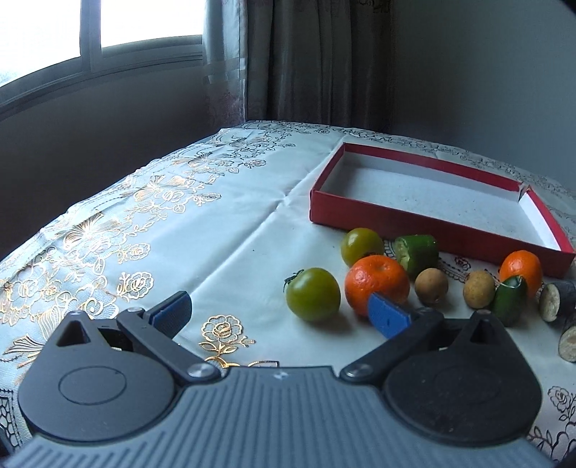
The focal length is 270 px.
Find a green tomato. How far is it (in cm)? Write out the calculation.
Pixel: (313, 291)
Opposite edges: (286, 300), (339, 288)
Apparent size = sqrt((339 - 286)**2 + (300 - 288)**2) = 54 px
Actual size ~ 3.4 cm
Distance = focal length * actual size / apparent size = 270 * 3.4 / 54 = 17.0 cm
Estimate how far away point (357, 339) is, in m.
0.152
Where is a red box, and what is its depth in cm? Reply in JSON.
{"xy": [481, 215], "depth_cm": 27.4}
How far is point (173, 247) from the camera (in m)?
0.232
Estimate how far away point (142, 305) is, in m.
0.172
